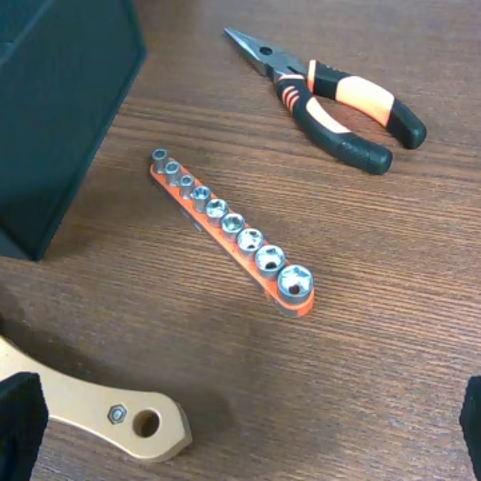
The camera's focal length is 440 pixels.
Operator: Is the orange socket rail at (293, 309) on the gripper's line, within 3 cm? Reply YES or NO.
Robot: NO
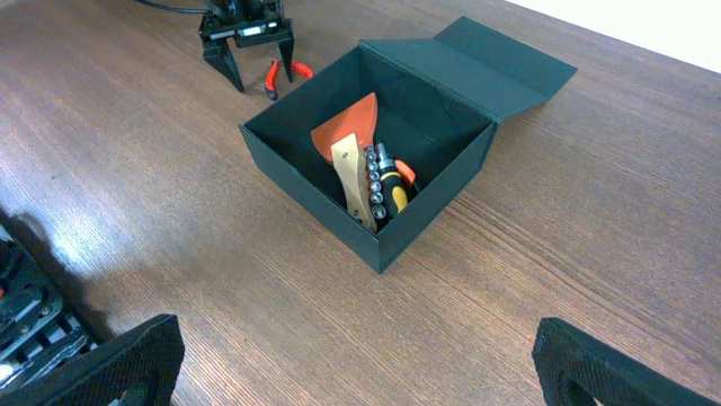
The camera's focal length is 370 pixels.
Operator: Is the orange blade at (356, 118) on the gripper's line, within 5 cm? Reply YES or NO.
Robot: YES
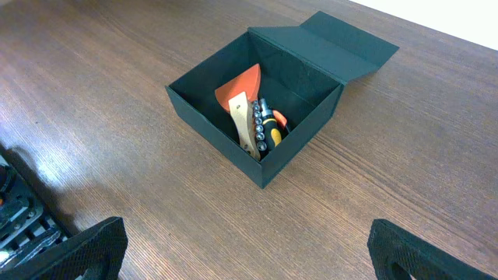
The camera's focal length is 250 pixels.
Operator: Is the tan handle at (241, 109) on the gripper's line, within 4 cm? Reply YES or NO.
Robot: NO
